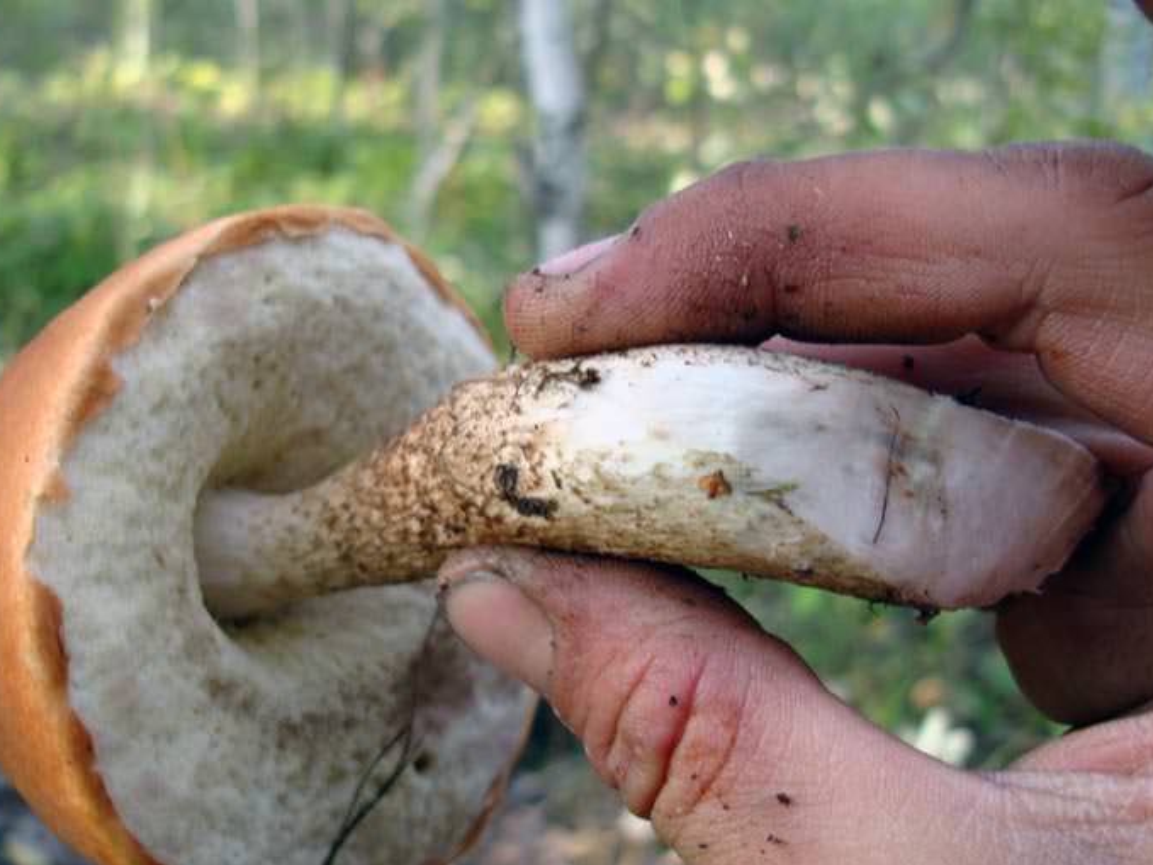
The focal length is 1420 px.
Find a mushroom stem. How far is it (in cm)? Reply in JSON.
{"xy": [678, 483], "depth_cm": 14.0}
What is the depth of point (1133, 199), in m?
0.142
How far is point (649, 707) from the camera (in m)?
0.138
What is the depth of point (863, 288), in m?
0.152
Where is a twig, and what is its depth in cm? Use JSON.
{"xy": [391, 777], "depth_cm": 17.6}
